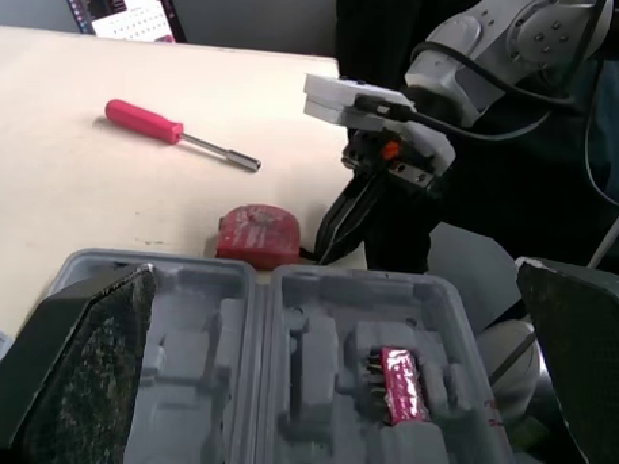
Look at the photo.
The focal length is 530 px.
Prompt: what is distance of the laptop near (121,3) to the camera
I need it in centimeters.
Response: 98.2 centimeters.

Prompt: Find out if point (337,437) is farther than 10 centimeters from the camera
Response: Yes.

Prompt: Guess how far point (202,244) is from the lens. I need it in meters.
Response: 0.374 meters.

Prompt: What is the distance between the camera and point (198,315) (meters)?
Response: 0.303 meters.

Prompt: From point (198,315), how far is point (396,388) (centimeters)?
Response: 11.5 centimeters.

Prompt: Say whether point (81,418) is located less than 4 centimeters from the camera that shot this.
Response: No.

